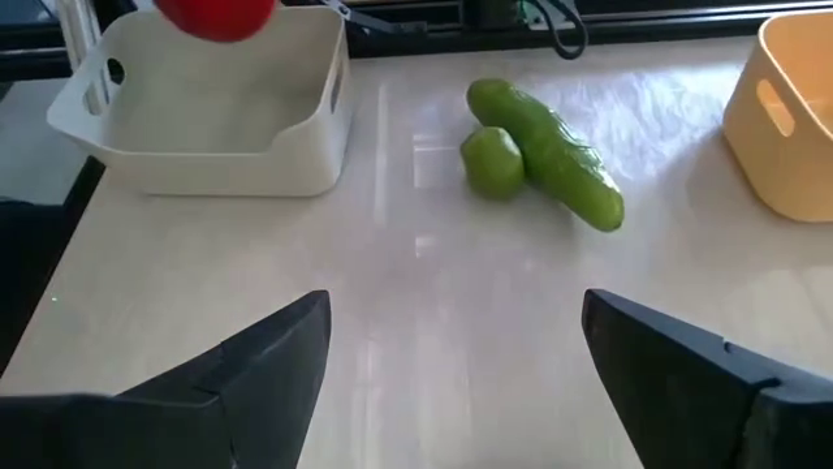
Query: Which ways, and how much each, should the gripper shift so its fingertips land on the basket @ [224, 119]? Report lengths in cm. Roughly is fine. Answer in JSON. Count left and up and forward as positive.
Result: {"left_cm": 20, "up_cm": 2, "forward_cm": 31}
Query: The cucumber @ [562, 162] closer than 13 centimeters to the fingertips? Answer in JSON.
Result: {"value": false}
Query: Which vertical way does the arm shift, in its camera's picture, to aim straight at the red tomato @ [218, 20]? Answer in JSON.
Result: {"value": "up"}
Query: Camera view: the red tomato @ [218, 20] left or right of the gripper? Answer in JSON.
Result: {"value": "left"}
Query: how far till the fingertips are even with the red tomato @ [218, 20]
Report lengths in cm. Roughly is fine. Answer in JSON.
Result: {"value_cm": 16}
